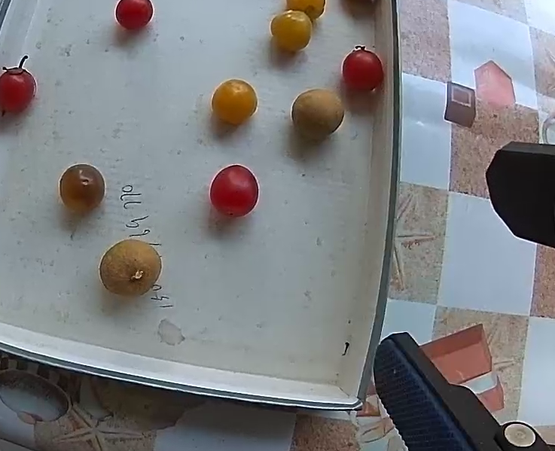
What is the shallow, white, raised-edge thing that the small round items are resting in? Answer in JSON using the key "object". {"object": "tray"}
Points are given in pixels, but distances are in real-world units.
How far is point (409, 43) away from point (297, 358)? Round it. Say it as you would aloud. seven inches
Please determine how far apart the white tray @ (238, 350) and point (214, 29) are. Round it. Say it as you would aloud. seven inches
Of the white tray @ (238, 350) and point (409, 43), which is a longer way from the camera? point (409, 43)
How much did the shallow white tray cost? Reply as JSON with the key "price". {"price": "can't tell from the photo"}
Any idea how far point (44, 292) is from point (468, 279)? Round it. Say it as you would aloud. nine inches
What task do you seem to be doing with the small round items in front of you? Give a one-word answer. Sorting
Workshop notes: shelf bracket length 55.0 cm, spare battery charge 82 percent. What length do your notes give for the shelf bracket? The notes give the shelf bracket's length as 55.0 cm.
